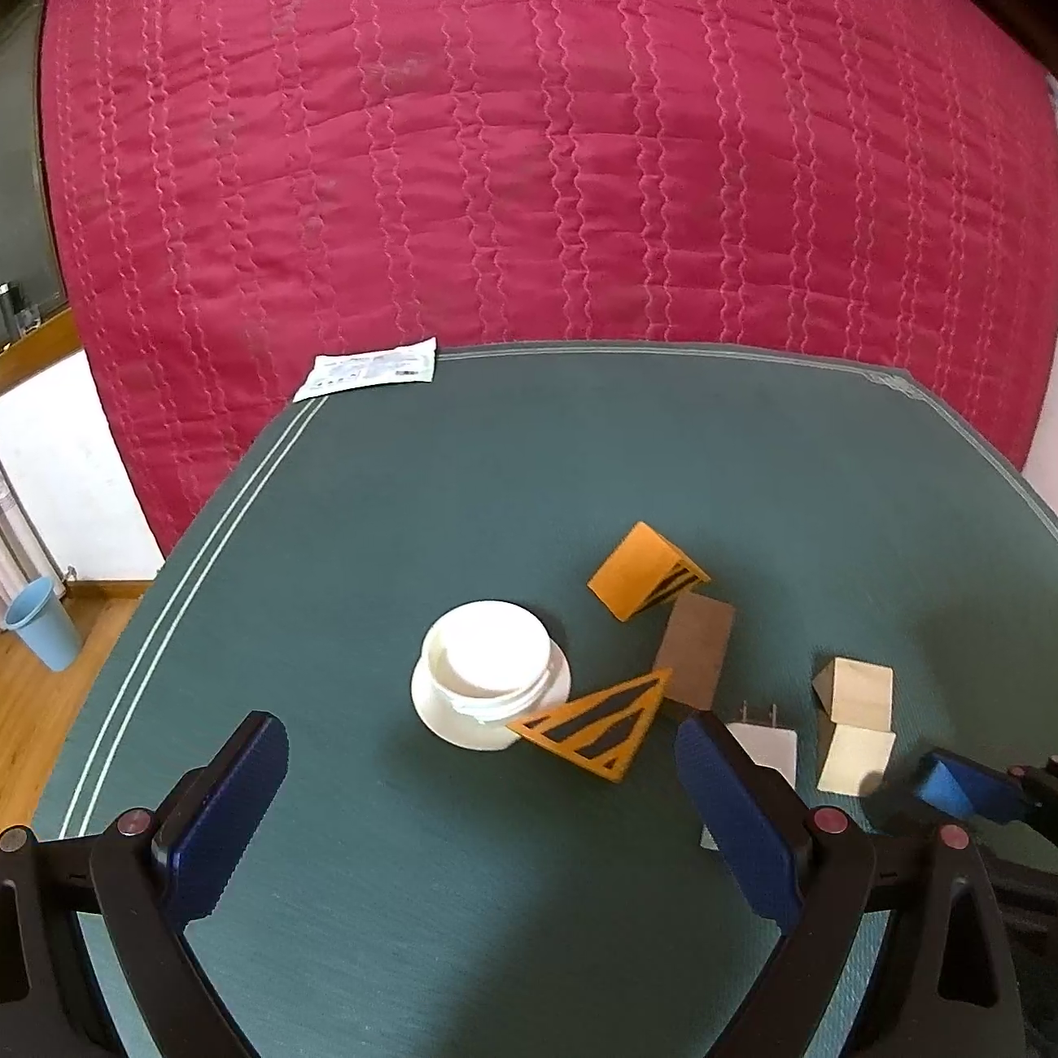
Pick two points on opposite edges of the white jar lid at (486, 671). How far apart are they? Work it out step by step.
True span ~ 6.2 cm
Endpoints: (423, 723), (544, 626)
Span in the image = sqrt((544 - 423)**2 + (723 - 626)**2) = 155 px
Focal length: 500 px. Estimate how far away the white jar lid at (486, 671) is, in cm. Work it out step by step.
Distance from the camera = focal length * true span / span in the image = 500 * 6.2 / 155 = 20.0 cm
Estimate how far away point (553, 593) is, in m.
0.242
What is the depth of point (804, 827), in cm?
6.3
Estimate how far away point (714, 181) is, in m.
0.401
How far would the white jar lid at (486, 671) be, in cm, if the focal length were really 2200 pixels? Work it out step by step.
Distance from the camera = focal length * true span / span in the image = 2200 * 6.2 / 155 = 88.0 cm
